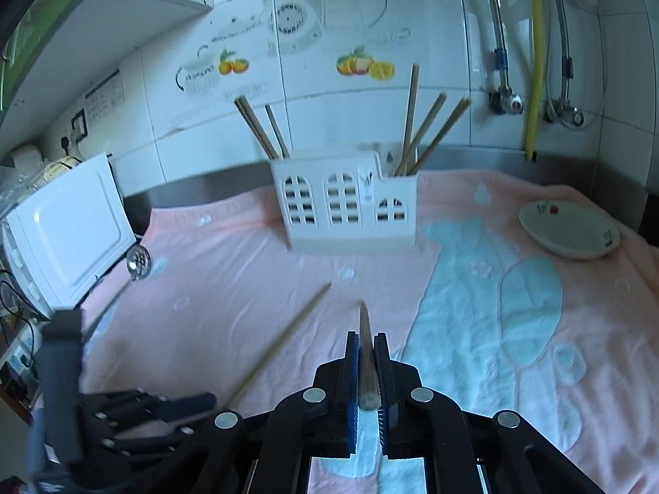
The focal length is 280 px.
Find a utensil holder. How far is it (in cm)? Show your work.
Location: (349, 201)
Opposite edges: (281, 208), (416, 198)
Size in pixels = √((416 - 281)² + (208 - 198)²) = 135 px
True size ≈ 18.7 cm
Distance from the camera = focal length · true size / size in pixels = 280 · 18.7 / 135 = 38.8 cm
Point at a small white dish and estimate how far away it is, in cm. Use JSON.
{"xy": [569, 229], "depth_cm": 38.6}
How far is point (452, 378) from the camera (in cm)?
22.2
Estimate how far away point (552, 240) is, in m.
0.369
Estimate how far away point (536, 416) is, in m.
0.175
